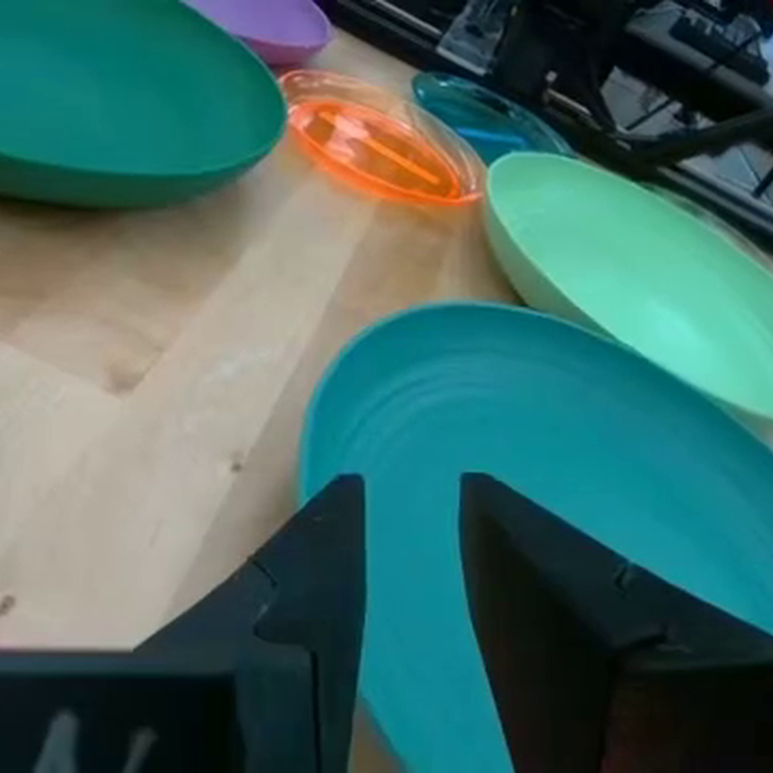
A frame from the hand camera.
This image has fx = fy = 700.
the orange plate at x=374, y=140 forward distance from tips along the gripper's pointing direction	16.3 inches.
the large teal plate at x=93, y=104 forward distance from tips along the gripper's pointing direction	11.8 inches.
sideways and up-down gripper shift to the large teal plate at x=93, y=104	Left by 5.7 inches, up by 2.9 inches.
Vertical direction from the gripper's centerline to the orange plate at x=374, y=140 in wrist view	Up.
